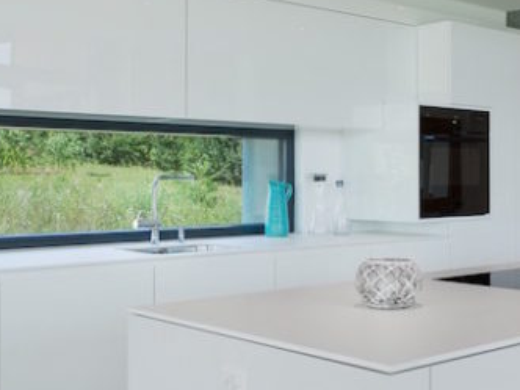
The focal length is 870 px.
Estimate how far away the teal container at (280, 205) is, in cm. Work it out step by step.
Edges: (279, 180), (277, 237)
Physical size ~ 29.6 cm
Apparent size = sqrt((279 - 277)**2 + (237 - 180)**2) = 57 px
Distance from the camera = focal length * physical size / apparent size = 870 * 29.6 / 57 = 451.8 cm
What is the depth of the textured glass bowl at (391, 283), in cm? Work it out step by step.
Edges: (354, 282), (420, 282)
Physical size ~ 15.9 cm
Apparent size = 420 - 354 = 66 px
Distance from the camera = focal length * physical size / apparent size = 870 * 15.9 / 66 = 209.6 cm
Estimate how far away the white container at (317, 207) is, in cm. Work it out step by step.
Edges: (319, 172), (319, 234)
Physical size ~ 33.8 cm
Apparent size = 234 - 172 = 62 px
Distance from the camera = focal length * physical size / apparent size = 870 * 33.8 / 62 = 474.3 cm
